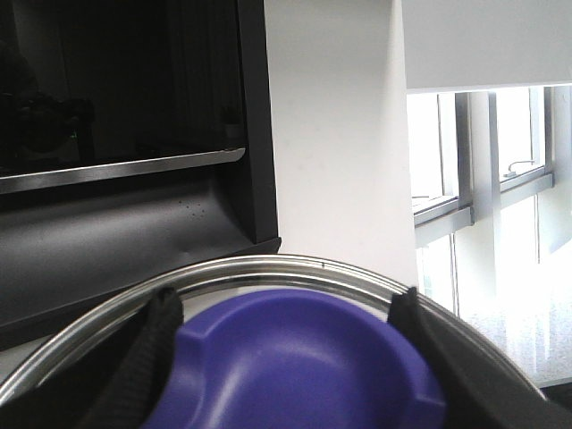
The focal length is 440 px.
the depth at the spot at pixel (x=308, y=389)?
(a) 0.092 m (b) 0.188 m (c) 0.045 m (d) 0.022 m
Answer: a
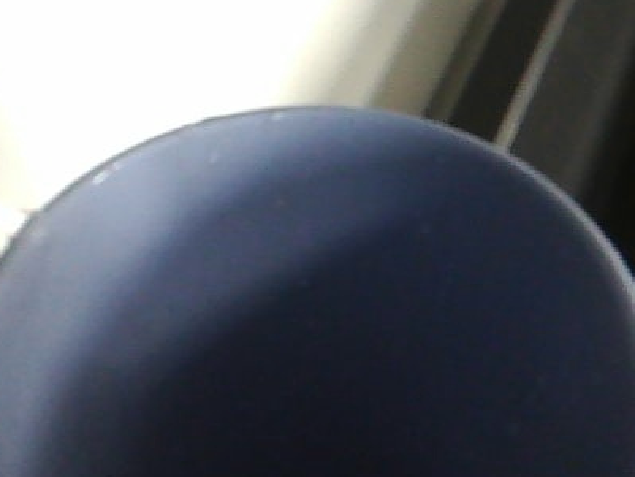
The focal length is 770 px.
the depth at the spot at pixel (x=626, y=78)?
(a) 0.094 m (b) 0.152 m (c) 0.244 m (d) 0.393 m
Answer: d
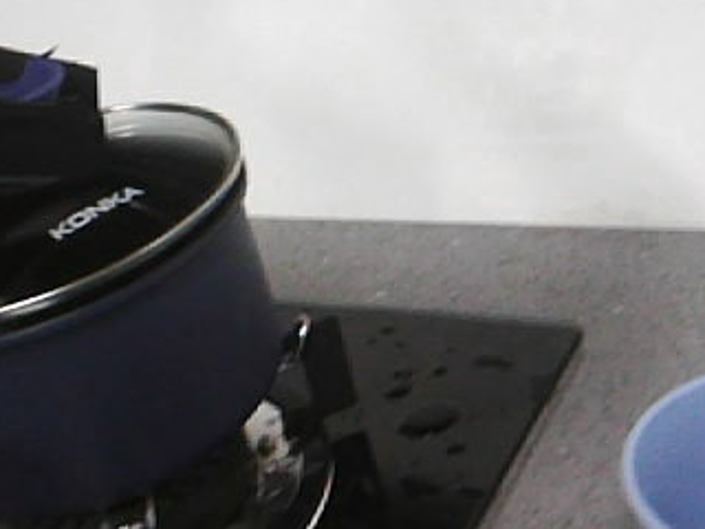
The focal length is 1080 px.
the depth at the spot at pixel (x=45, y=314)?
(a) 0.212 m (b) 0.341 m
Answer: b
